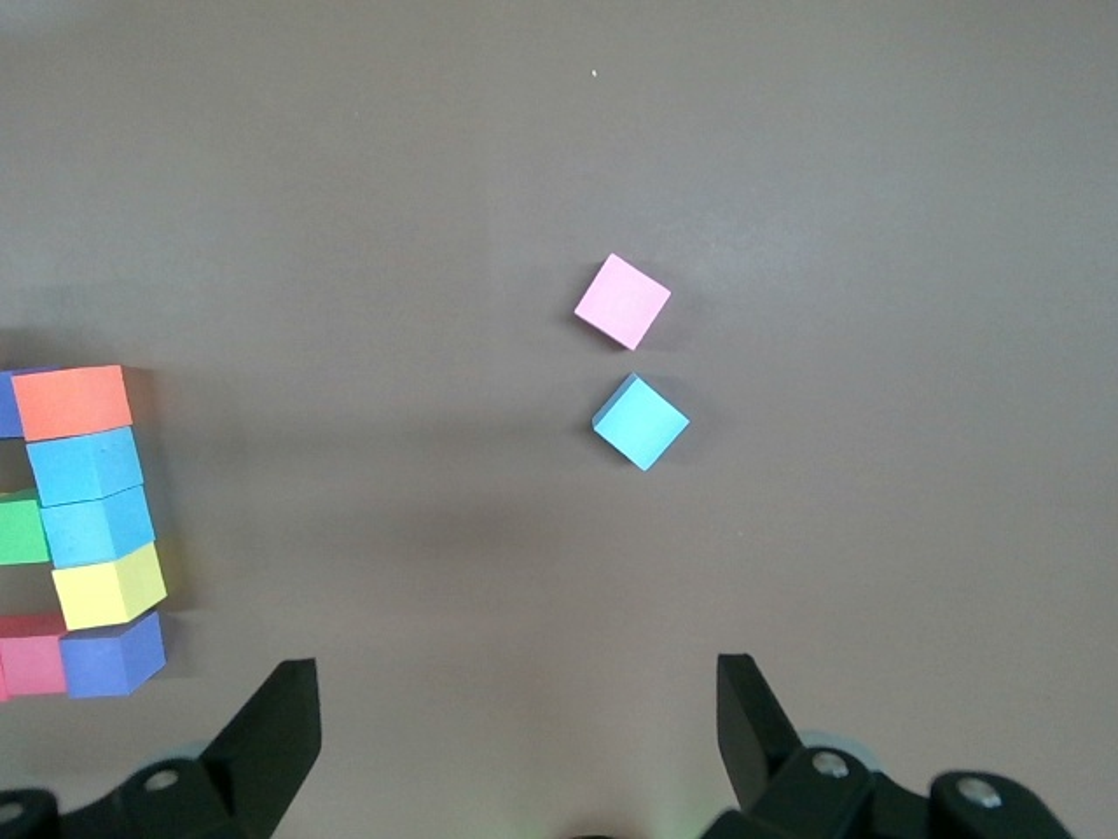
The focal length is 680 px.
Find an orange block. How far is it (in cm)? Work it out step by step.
Location: (82, 401)
Edge pixels: (68, 368), (76, 434)
Span in pixels = √((76 - 68)² + (434 - 368)²) = 66 px
Actual span ≈ 5.9 cm
Depth = focal length · actual span / span in pixels = 680 · 5.9 / 66 = 60.8 cm
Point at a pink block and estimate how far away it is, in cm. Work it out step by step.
Location: (622, 301)
Edge pixels: (593, 283), (651, 321)
Span in pixels = √((651 - 593)² + (321 - 283)²) = 69 px
Actual span ≈ 6.0 cm
Depth = focal length · actual span / span in pixels = 680 · 6.0 / 69 = 59.1 cm
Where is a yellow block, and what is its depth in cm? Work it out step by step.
Location: (107, 593)
Edge pixels: (104, 564), (120, 623)
Span in pixels = √((120 - 104)² + (623 - 564)²) = 61 px
Actual span ≈ 5.8 cm
Depth = focal length · actual span / span in pixels = 680 · 5.8 / 61 = 64.7 cm
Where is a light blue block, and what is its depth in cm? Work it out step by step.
Location: (107, 528)
Edge pixels: (92, 502), (106, 561)
Span in pixels = √((106 - 92)² + (561 - 502)²) = 61 px
Actual span ≈ 5.7 cm
Depth = focal length · actual span / span in pixels = 680 · 5.7 / 61 = 63.5 cm
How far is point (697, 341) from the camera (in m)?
0.64
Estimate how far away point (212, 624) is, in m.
0.70
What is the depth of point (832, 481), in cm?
65.2
